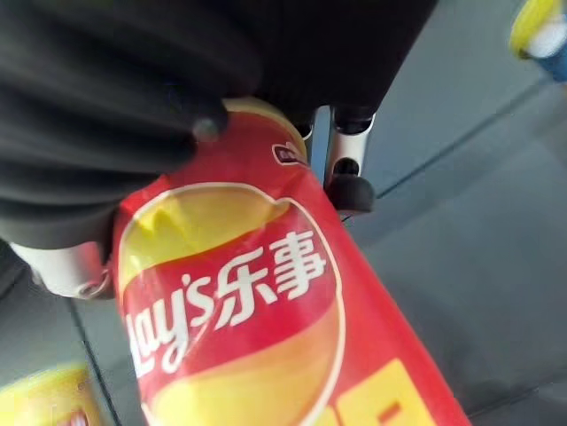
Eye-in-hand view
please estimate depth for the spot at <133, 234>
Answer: 0.069 m
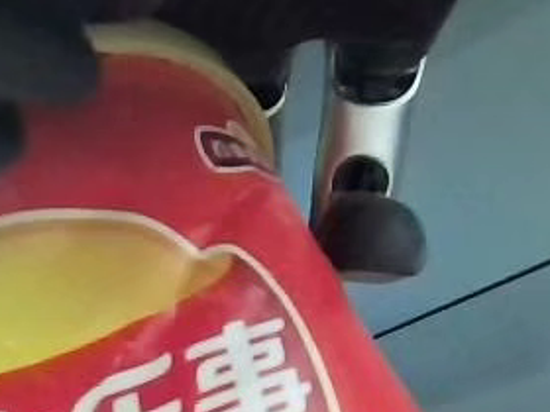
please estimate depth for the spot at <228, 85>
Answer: 0.088 m
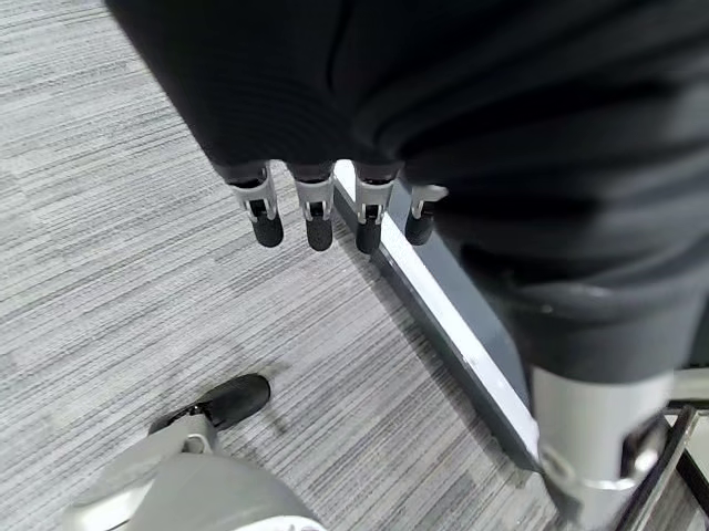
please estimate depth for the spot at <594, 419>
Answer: 0.066 m
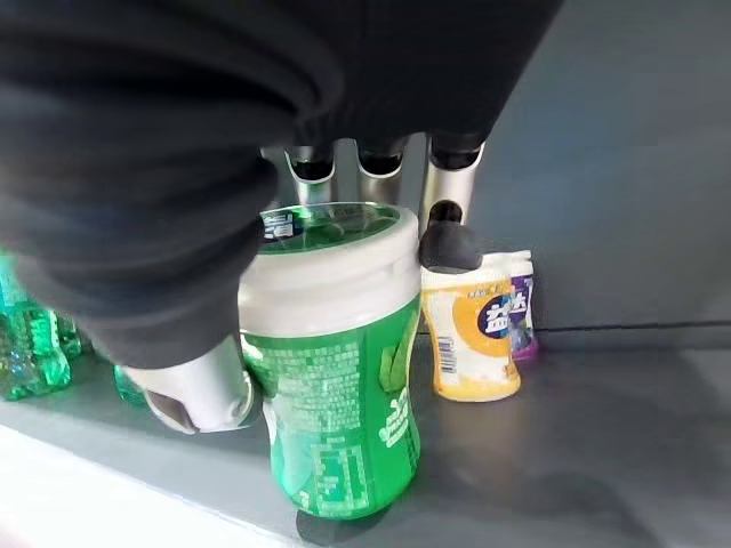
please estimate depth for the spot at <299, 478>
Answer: 0.116 m
